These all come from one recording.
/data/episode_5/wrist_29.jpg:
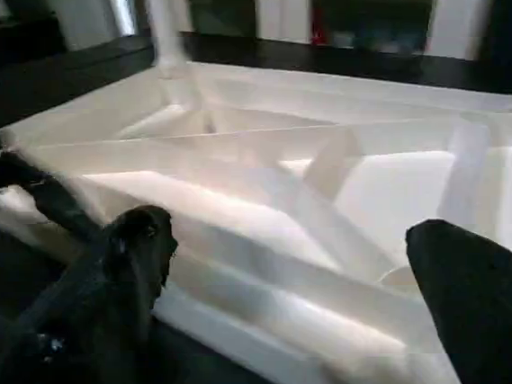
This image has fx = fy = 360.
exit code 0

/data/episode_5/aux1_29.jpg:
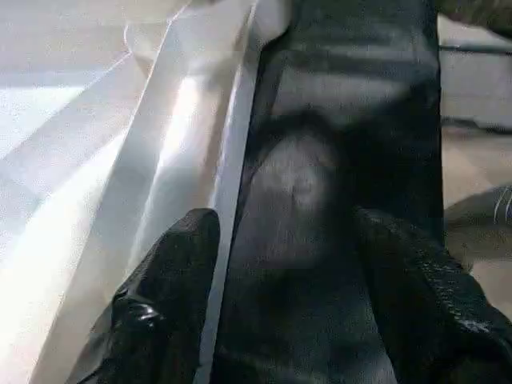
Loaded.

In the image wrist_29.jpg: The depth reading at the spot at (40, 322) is 5.9 cm.
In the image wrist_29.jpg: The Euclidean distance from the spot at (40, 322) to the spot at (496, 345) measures 7.9 cm.
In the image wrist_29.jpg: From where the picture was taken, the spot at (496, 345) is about 6.2 cm away.
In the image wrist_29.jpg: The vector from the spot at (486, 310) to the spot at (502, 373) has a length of 1.1 cm.
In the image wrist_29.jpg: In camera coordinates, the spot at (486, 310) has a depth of 6.5 cm.
